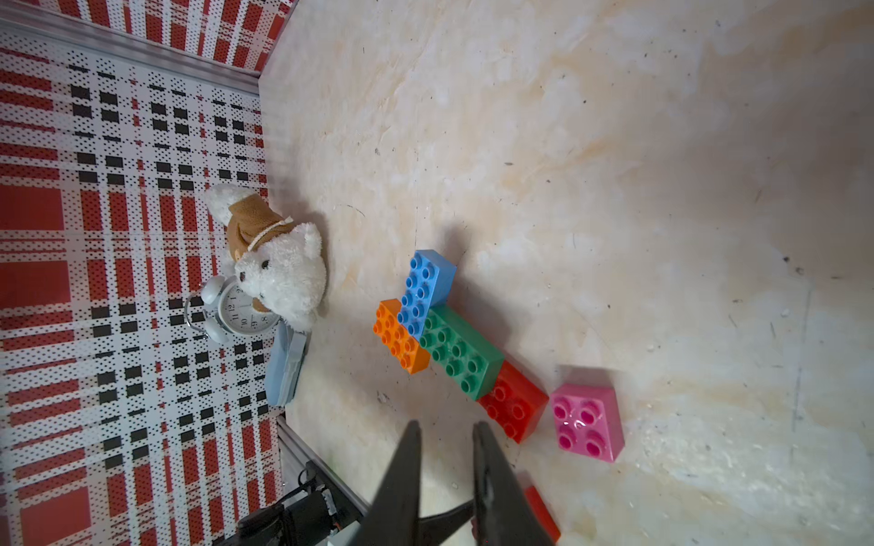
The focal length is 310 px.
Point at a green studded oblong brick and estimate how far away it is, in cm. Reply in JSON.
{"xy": [469, 357], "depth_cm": 21.4}
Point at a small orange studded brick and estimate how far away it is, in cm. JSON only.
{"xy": [402, 344], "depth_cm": 27.2}
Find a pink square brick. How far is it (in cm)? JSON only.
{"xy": [584, 406], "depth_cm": 17.3}
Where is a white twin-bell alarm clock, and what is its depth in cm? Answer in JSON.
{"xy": [238, 319], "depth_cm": 55.7}
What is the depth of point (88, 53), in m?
0.551
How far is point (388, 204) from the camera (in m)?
0.338
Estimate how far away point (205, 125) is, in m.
0.668
